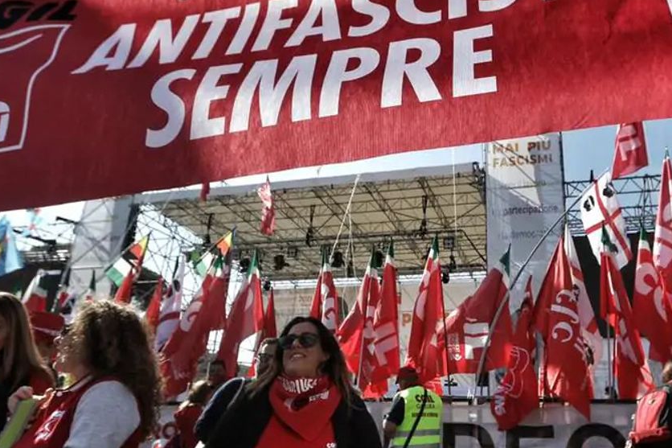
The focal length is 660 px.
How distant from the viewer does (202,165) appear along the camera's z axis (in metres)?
2.15

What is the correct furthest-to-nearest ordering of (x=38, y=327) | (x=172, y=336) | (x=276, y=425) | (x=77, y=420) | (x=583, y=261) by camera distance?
(x=583, y=261) > (x=172, y=336) > (x=38, y=327) > (x=276, y=425) > (x=77, y=420)

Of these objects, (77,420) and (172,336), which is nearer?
(77,420)

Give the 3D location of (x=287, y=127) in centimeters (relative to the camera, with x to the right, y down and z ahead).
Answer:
(-16, -31, 212)

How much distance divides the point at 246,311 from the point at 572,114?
8.56 metres

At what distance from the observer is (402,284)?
23.1m

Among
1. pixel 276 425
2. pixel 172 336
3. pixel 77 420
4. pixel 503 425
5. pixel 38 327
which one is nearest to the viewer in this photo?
pixel 77 420

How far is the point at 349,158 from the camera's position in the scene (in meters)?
2.02

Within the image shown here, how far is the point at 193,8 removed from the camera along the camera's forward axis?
2418 millimetres

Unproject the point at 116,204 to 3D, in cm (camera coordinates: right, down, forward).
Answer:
(-696, -61, 2072)

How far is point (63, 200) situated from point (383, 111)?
3.80ft

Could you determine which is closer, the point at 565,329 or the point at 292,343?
the point at 292,343

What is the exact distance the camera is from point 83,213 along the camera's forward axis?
69.1 feet

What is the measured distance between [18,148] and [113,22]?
0.59 meters

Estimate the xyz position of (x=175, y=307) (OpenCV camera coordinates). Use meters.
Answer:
(-2.51, 1.31, 10.25)

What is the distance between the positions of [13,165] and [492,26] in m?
1.70

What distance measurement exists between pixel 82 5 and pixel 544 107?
69.9 inches

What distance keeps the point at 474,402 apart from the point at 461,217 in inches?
586

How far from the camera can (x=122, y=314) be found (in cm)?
219

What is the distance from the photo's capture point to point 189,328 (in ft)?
32.3

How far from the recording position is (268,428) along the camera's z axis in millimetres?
2236

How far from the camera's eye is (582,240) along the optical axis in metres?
17.5

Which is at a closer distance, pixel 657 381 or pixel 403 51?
pixel 403 51
